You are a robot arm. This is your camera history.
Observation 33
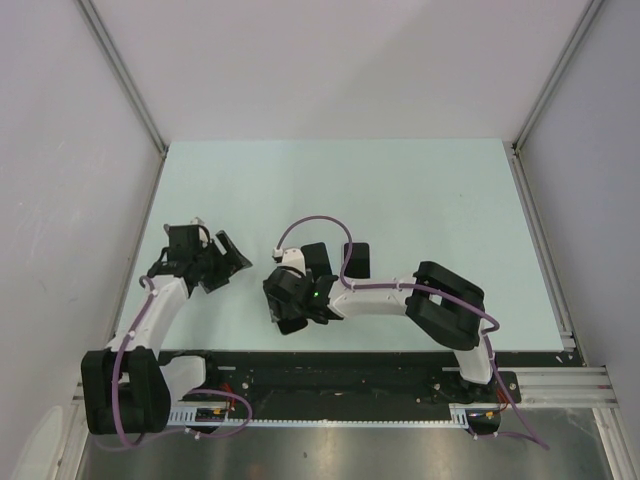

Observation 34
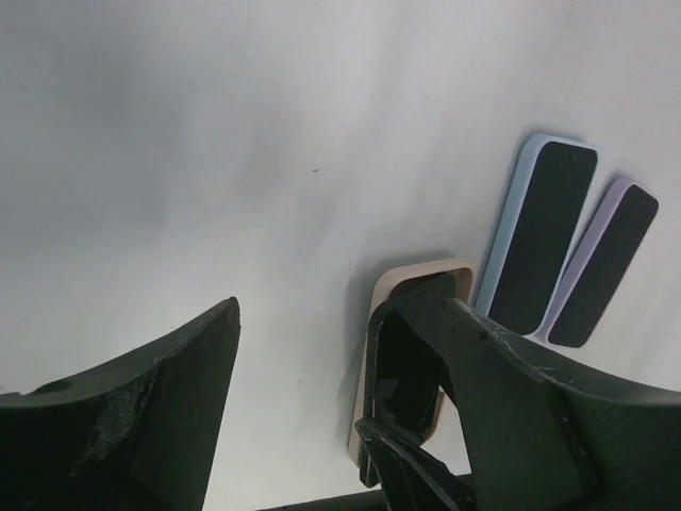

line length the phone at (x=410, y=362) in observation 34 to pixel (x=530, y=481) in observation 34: 0.18 meters
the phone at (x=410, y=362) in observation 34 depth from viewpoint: 0.26 meters
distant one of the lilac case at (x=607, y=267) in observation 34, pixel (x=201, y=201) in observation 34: The lilac case at (x=607, y=267) in observation 34
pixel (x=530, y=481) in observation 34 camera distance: 0.08 meters
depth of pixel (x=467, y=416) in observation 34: 0.12 meters
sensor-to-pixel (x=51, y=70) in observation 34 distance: 0.14 meters
